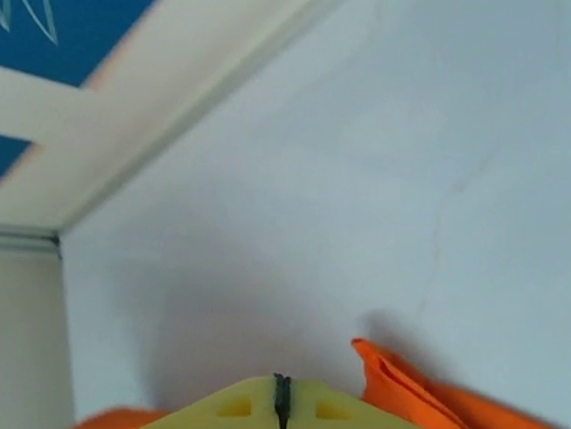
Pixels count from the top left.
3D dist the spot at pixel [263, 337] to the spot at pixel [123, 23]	13.7 in.
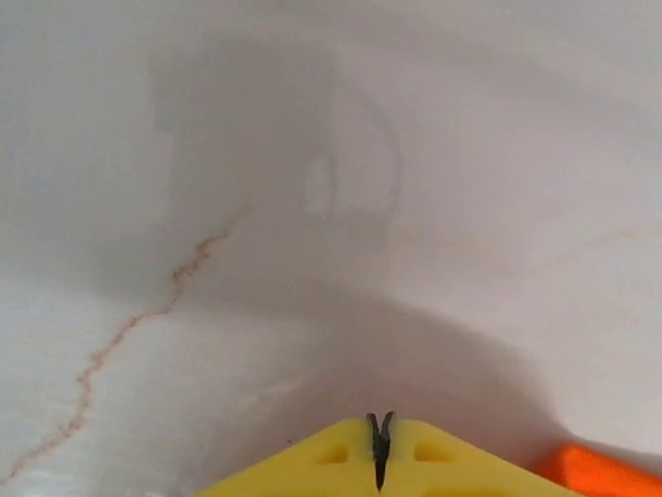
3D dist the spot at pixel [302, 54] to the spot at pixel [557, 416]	3.4 in.
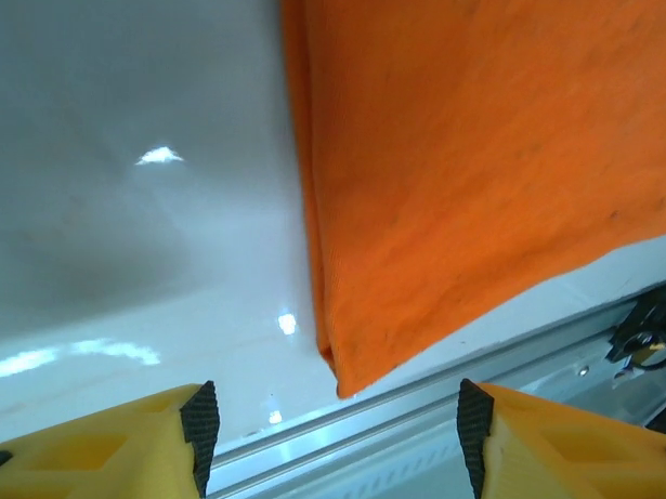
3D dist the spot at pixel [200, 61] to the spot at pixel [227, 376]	3.8 in.
